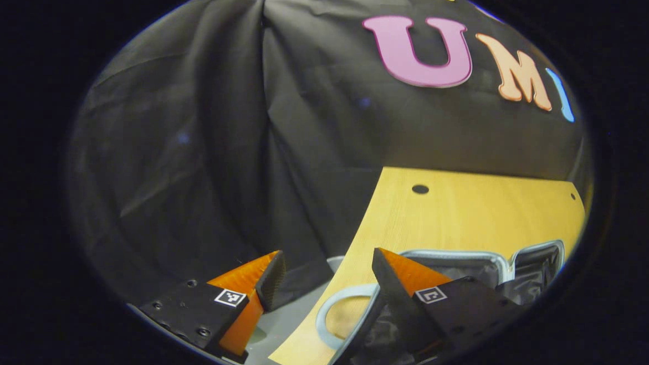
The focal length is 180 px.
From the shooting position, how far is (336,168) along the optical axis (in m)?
0.665

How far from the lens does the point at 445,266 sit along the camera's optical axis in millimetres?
207

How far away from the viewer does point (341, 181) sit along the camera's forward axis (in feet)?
2.282

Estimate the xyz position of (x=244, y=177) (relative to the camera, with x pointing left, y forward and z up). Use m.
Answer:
(0.260, 0.537, 0.018)

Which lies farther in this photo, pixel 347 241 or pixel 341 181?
pixel 347 241

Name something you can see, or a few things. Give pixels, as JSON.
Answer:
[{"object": "open shell", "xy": [471, 262]}]

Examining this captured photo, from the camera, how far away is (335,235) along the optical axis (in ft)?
2.980

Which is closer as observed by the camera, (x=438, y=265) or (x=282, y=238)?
(x=438, y=265)

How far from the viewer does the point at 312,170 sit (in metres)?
0.681

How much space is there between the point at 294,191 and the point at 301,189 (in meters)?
0.041

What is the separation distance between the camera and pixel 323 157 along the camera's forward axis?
0.641 meters

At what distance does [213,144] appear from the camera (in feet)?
1.447

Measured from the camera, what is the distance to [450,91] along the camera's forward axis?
34.8 centimetres

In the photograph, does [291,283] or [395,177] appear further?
[291,283]

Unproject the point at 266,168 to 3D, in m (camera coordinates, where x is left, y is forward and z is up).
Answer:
(0.205, 0.604, 0.055)

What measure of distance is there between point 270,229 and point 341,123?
525 millimetres

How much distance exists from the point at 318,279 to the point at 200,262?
67.9cm

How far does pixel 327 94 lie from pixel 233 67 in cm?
32.6
